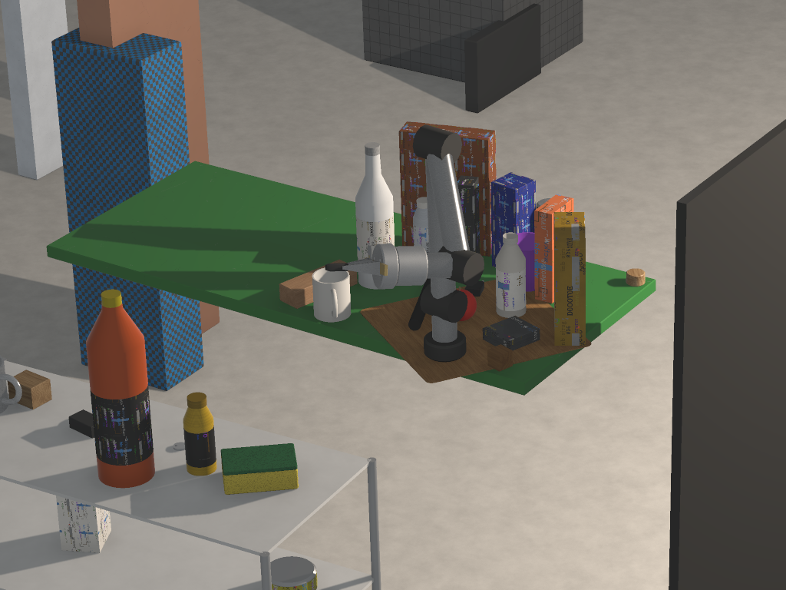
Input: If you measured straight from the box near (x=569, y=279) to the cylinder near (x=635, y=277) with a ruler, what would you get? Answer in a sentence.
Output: Measured in 3D, the distance from the box near (x=569, y=279) to the cylinder near (x=635, y=277) is 32 cm.
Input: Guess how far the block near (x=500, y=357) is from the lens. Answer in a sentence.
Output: The distance from the camera to the block near (x=500, y=357) is 502 cm.
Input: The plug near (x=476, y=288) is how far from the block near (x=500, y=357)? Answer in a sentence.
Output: The direct distance between the block near (x=500, y=357) and the plug near (x=476, y=288) works out to 32 cm.
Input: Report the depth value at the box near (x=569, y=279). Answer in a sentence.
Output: The camera is separated from the box near (x=569, y=279) by 505 cm.
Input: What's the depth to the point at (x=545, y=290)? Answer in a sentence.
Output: Measured from the camera, the point at (x=545, y=290) is 528 cm away.
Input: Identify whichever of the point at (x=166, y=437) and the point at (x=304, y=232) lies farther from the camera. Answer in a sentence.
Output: Looking at the point at (x=166, y=437) and the point at (x=304, y=232), the one further back is the point at (x=304, y=232).
